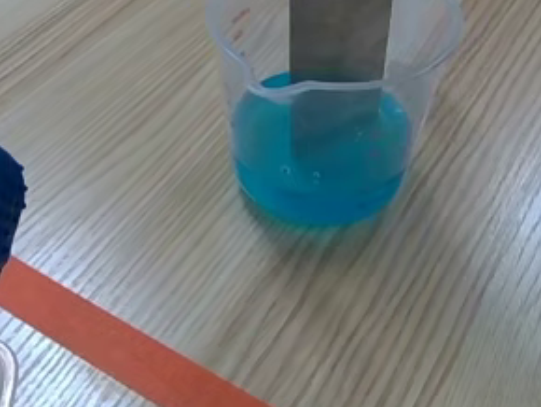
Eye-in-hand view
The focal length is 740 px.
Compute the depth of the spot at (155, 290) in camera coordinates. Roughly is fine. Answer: ~29 centimetres
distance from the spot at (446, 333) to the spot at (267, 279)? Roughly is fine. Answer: ~7 centimetres
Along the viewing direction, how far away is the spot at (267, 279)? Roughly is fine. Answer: ~29 centimetres
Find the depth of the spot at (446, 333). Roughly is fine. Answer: ~27 centimetres
